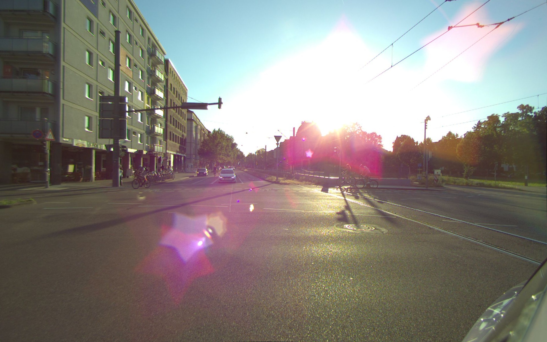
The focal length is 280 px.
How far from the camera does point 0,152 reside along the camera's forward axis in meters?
20.8

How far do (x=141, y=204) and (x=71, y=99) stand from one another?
57.1ft

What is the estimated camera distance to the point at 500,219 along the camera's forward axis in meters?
8.51

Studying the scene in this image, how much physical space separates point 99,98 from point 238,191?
14.4 metres

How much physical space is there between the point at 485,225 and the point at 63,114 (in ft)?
86.1

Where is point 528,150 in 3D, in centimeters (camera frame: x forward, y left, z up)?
(6395, -5837, 384)

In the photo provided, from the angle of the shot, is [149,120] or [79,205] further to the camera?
[149,120]

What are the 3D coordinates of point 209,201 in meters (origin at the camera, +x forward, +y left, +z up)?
(11.52, 2.47, -1.34)

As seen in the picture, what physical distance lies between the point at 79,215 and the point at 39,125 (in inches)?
657

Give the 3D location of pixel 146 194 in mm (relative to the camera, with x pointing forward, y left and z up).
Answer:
(14821, 6492, -1351)

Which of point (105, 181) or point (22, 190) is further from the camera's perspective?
point (105, 181)

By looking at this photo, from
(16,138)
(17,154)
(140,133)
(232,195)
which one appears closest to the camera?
(232,195)

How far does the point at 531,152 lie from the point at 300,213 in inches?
3091

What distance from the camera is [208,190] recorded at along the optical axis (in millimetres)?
17656

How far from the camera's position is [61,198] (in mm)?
12592

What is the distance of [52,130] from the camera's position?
21.1 metres

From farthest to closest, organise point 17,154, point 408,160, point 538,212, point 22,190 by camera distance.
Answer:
point 408,160
point 17,154
point 22,190
point 538,212

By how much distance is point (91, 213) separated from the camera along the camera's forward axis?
27.7 feet

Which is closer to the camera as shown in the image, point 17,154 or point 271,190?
point 271,190

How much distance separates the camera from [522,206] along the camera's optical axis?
458 inches

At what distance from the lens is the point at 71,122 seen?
73.9 feet

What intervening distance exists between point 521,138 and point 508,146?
482 cm

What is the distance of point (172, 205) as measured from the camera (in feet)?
34.1
